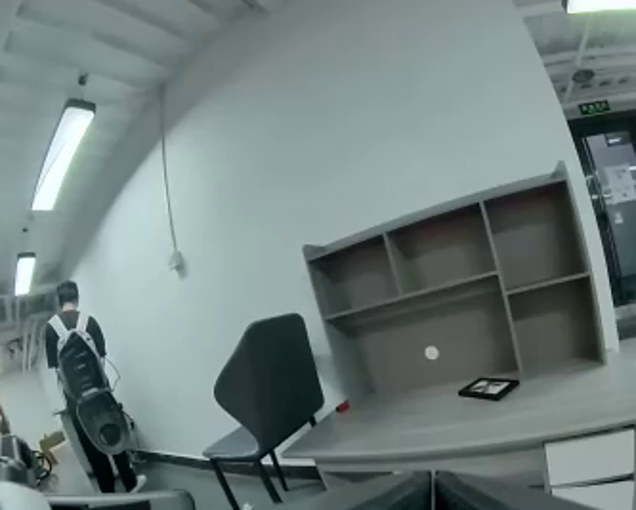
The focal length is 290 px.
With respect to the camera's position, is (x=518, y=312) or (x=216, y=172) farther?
(x=216, y=172)

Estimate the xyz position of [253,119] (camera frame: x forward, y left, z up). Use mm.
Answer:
(1487, 336, 656)

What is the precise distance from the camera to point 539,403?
46.7 centimetres

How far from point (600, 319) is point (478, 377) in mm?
459

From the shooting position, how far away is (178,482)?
174.9 cm

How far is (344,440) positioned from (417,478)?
76.0cm

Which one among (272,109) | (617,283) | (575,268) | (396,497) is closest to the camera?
(396,497)

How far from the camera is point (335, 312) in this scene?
1096 millimetres

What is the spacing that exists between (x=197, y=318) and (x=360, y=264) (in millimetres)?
1074

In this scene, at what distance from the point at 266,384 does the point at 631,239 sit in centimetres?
405.7

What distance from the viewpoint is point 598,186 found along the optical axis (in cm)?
245.2

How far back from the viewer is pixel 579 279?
63.4cm

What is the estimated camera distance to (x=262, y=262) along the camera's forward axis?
1382mm

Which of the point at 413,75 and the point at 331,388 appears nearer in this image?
the point at 413,75

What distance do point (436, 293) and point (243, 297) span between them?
36.53 inches

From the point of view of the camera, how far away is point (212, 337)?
1609mm

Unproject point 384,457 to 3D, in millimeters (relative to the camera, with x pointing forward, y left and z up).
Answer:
(560, -127, -470)

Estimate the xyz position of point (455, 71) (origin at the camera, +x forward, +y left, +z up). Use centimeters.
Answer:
(93.4, -42.8, 69.3)

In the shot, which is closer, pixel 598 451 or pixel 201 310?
pixel 598 451

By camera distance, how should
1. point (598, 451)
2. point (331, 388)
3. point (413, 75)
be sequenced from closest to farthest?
point (598, 451) → point (413, 75) → point (331, 388)

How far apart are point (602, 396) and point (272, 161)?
58.24 inches

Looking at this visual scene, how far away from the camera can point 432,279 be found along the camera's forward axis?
3.056 ft

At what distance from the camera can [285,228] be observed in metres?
1.310
